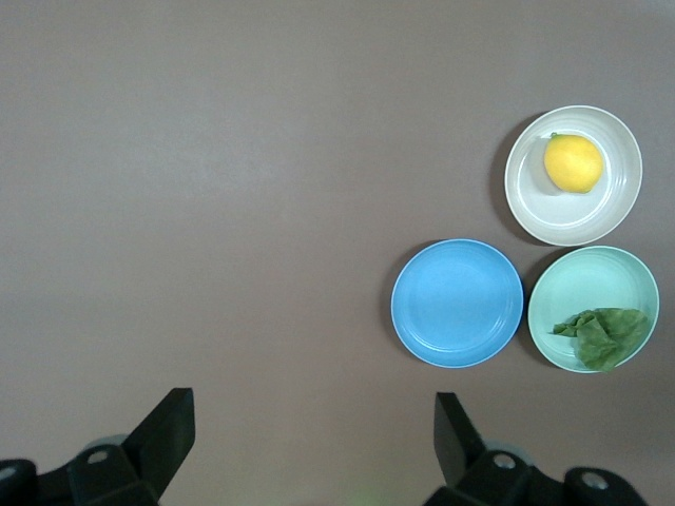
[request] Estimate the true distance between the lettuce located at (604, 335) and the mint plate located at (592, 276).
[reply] 9.3 cm
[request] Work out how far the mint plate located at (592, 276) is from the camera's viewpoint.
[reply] 62.4 cm
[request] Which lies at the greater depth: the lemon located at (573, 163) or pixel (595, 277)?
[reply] pixel (595, 277)
